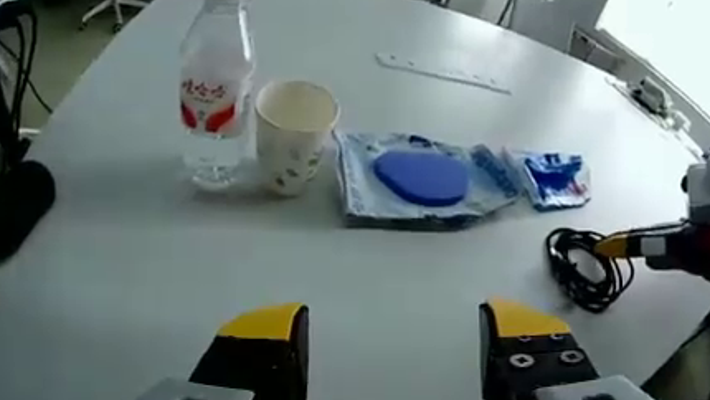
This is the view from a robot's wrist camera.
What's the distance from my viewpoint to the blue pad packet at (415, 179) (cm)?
Depth: 34.1 cm.
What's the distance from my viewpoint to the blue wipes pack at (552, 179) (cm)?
Depth: 43.5 cm.
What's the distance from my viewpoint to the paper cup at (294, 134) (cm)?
Depth: 23.6 cm.
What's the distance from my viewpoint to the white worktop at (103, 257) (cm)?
Depth: 17.4 cm.
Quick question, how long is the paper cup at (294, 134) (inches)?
around 3.7 in
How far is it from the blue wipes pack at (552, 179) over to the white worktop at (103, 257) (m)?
Roughly 0.493 m.
